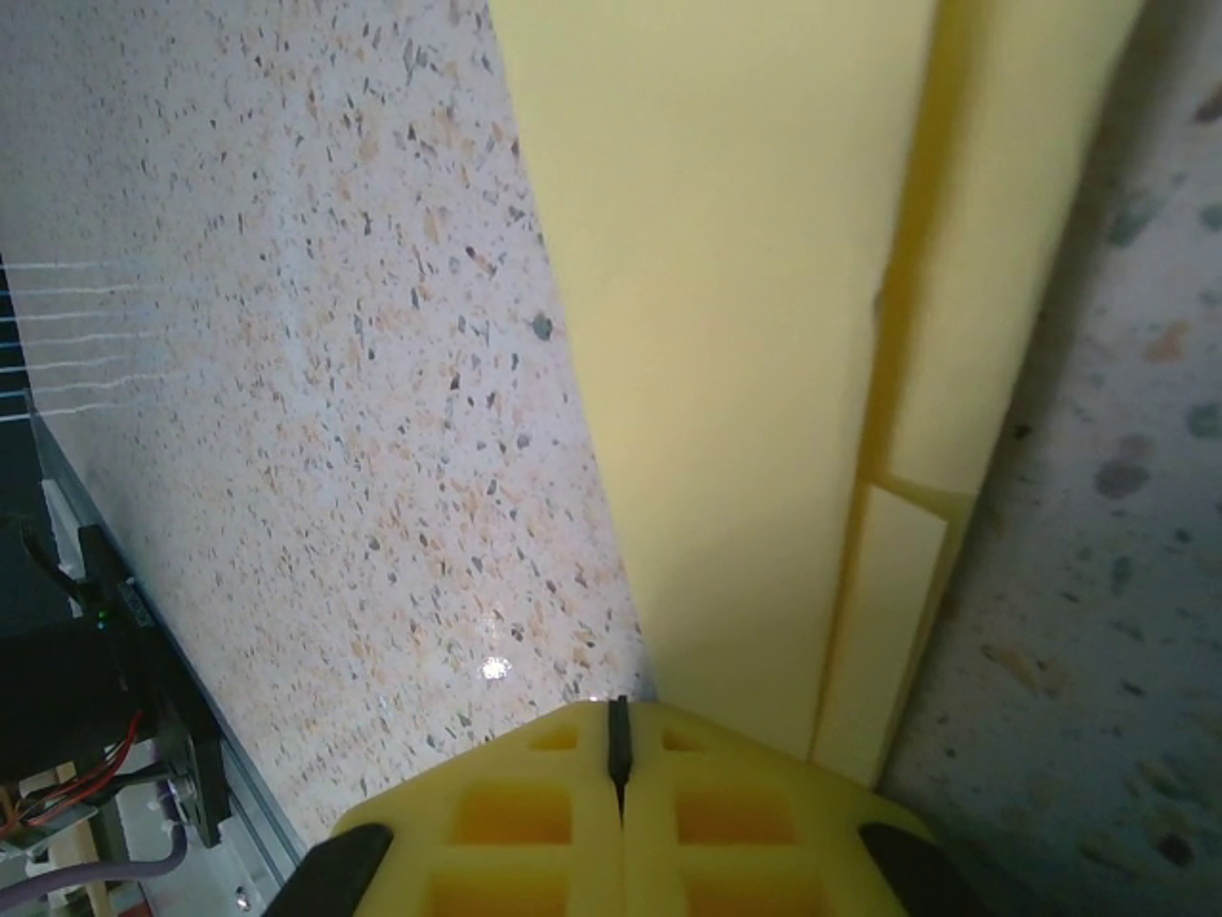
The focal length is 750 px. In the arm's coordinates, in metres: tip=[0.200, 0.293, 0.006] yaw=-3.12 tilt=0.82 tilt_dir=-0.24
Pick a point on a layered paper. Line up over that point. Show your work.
Layered paper: pixel (745, 344)
Going straight down, the gripper lands at: (642, 732)
Offset right in the picture ≈ 0.017 m
Offset up in the picture ≈ 0.052 m
Picture right, in the arm's axes = (cos(yaw), sin(yaw)) = (cos(-3.12), sin(-3.12)) = (-1.000, -0.022)
Picture up, in the arm's axes = (-sin(yaw), cos(yaw)) = (0.022, -1.000)
Move = offset right × picture right + offset up × picture up = 0.017 × (-1.000, -0.022) + 0.052 × (0.022, -1.000) = (-0.016, -0.052) m
Goal = tip + move = (0.200, 0.293) + (-0.016, -0.052) = (0.184, 0.241) m
Length of the move = √((-0.016)² + (-0.052)²) = 0.054 m
Lined up before the move (within 0.02 m)? 0.054 ≥ 0.02, so no
